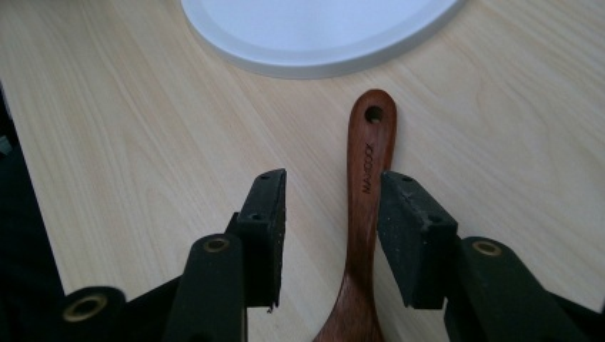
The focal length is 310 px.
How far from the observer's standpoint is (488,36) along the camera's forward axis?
6.60 inches

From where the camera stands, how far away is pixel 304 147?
0.557 feet

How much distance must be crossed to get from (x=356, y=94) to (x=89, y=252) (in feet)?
0.580

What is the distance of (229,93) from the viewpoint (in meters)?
0.192

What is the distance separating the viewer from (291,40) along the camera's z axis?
18.2 centimetres

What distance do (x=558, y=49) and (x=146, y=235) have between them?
0.240 metres

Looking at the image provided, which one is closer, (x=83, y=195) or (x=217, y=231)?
(x=217, y=231)

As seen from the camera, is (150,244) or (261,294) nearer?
(261,294)

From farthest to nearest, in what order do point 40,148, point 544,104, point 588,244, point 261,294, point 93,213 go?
point 40,148, point 93,213, point 544,104, point 588,244, point 261,294

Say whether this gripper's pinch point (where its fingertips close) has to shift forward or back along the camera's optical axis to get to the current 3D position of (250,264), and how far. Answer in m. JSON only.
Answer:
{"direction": "back", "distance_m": 0.037}

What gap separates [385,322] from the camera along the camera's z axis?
134mm

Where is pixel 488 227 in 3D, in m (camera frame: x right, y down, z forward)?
(0.085, 0.025, 0.139)

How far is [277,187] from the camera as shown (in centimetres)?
9.3

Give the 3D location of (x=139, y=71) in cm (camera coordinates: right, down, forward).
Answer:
(-11.2, -6.9, 21.3)

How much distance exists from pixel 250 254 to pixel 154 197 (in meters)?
0.127

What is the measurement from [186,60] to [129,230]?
0.376ft

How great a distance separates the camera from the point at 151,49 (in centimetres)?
21.7

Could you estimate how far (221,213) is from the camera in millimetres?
167

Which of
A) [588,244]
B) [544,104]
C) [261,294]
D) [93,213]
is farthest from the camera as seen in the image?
[93,213]

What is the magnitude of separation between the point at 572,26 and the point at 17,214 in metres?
0.431

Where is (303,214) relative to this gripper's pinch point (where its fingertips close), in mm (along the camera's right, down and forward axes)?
(-8, 14, 46)

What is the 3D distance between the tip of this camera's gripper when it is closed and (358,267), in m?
0.045

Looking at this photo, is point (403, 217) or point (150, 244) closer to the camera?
point (403, 217)

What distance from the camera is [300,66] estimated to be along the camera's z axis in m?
0.176

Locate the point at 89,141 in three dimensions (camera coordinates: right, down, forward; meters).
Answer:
(-0.140, -0.020, 0.203)

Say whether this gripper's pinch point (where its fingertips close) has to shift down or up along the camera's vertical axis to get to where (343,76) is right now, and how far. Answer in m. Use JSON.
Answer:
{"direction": "up", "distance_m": 0.064}

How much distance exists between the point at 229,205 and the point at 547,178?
15.4cm
